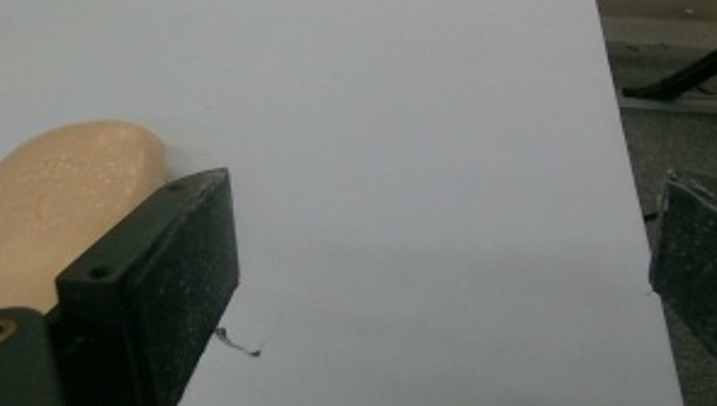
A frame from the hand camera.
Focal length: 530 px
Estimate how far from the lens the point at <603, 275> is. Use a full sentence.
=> Looking through the camera, the point at <603, 275> is about 148 mm away.
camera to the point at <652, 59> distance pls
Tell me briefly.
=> The point at <652, 59> is at a depth of 1079 mm.
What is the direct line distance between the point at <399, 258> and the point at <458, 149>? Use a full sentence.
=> The real-world distance between the point at <399, 258> and the point at <458, 149> is approximately 53 mm.
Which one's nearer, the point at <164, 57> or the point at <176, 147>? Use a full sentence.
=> Out of the point at <164, 57> and the point at <176, 147>, closest to the camera is the point at <176, 147>.
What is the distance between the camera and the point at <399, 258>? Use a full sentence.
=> Along the camera's viewing axis, the point at <399, 258> is 161 mm out.
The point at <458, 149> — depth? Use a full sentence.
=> The point at <458, 149> has a depth from the camera of 191 mm.
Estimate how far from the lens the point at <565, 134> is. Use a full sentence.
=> From the lens, the point at <565, 134> is about 191 mm away.
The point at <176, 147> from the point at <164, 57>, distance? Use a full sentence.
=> distance from the point at <176, 147> to the point at <164, 57> is roughly 77 mm
